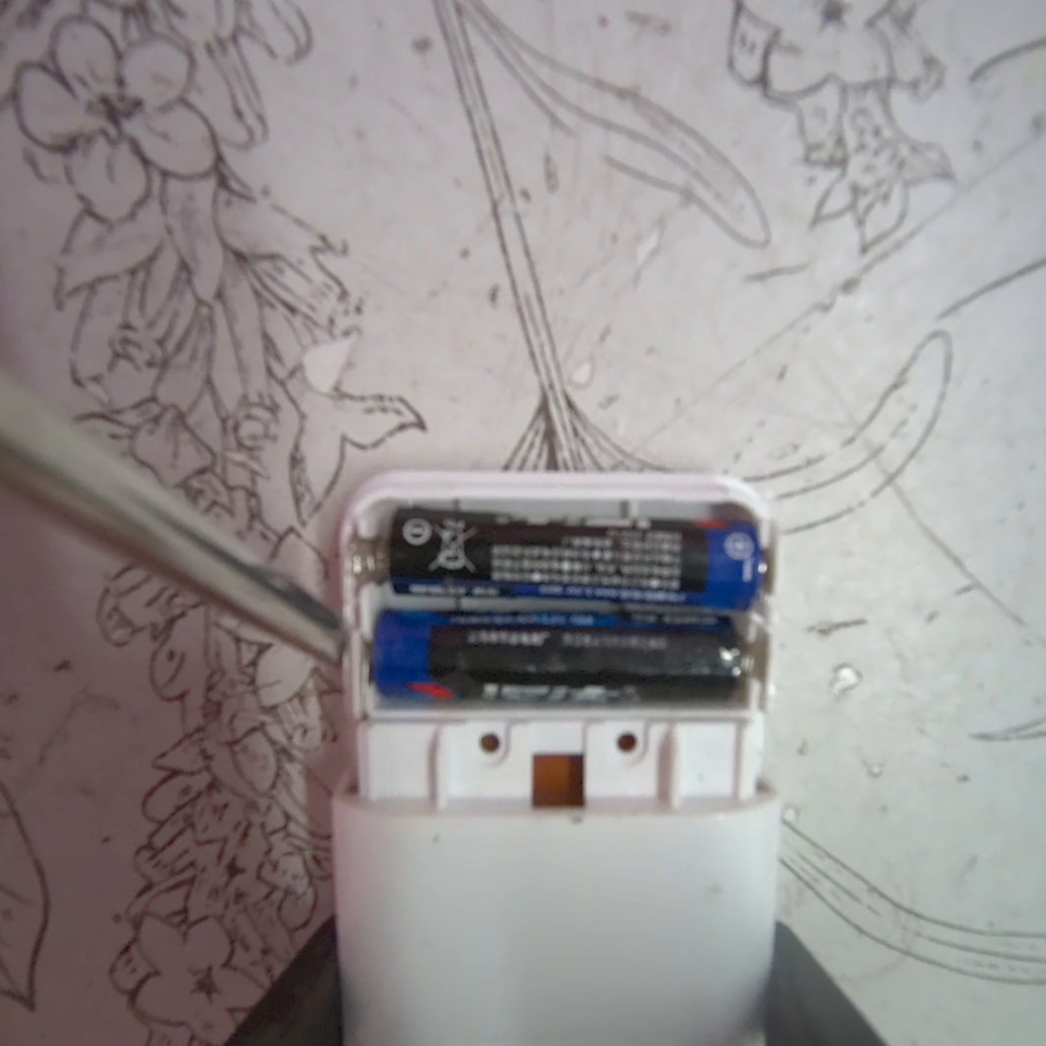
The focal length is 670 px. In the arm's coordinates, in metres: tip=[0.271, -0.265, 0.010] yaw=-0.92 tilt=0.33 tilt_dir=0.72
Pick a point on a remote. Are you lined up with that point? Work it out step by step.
Remote: pixel (554, 927)
Going straight down, the gripper lands at: (549, 966)
Error right in the image ≈ 0.001 m
Error up in the image ≈ 0.016 m
Image right, in the arm's axes = (cos(yaw), sin(yaw)) = (cos(-0.92), sin(-0.92)) = (0.606, -0.796)
Image up, in the arm's axes = (-sin(yaw), cos(yaw)) = (0.796, 0.606)
Move = error right * image right + error up * image up = 0.001 * (0.606, -0.796) + 0.016 * (0.796, 0.606) = (0.013, 0.009) m
Goal = tip + move = (0.271, -0.265) + (0.013, 0.009) = (0.284, -0.256) m
Distance to move = sqrt(0.013^2 + 0.009^2) = 0.016 m
Lined up (within 0.02 m)? 0.016 < 0.02, so yes
